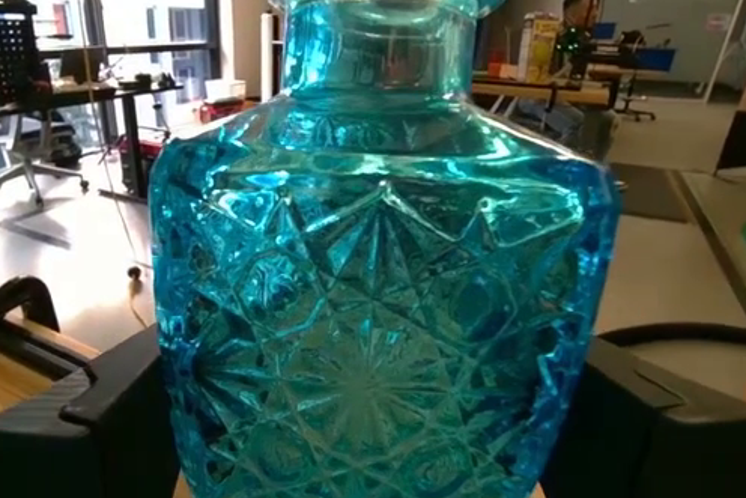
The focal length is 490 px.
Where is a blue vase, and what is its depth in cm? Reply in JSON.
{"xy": [387, 232], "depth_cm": 6.6}
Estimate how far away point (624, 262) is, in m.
2.563
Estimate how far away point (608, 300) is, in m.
2.199
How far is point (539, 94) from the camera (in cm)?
244.3
